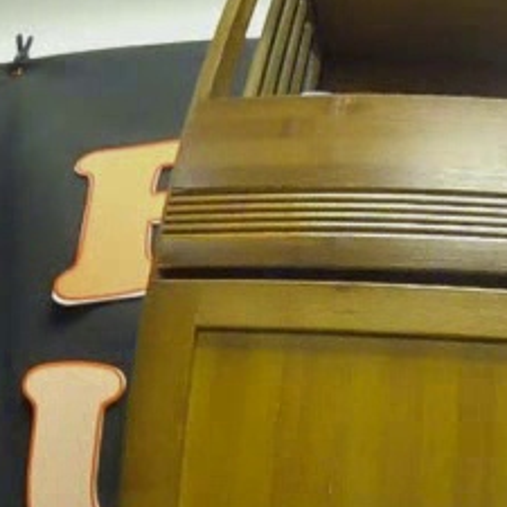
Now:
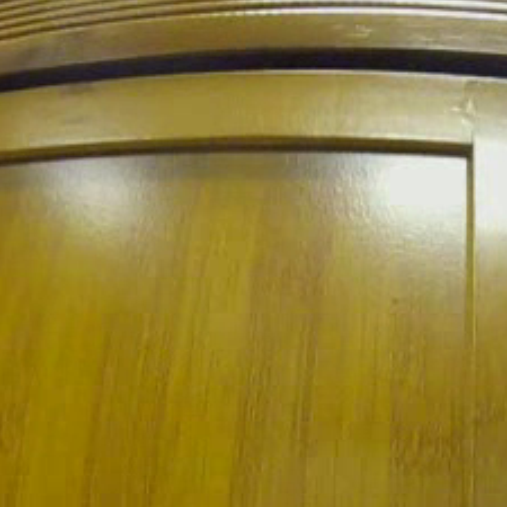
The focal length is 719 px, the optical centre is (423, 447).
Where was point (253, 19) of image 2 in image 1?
[433, 242]
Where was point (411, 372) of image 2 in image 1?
out of view
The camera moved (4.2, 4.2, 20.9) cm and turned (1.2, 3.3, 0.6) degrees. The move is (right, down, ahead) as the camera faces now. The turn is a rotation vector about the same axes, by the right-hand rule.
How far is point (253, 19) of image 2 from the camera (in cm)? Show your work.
Match in image 1: (433, 242)
Lens distortion: too large to triangulate
Depth by eye ≈ 20.7 cm
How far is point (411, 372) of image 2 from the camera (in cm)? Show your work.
Match in image 1: out of view, so can't triangulate
Depth by eye ≈ 18.7 cm
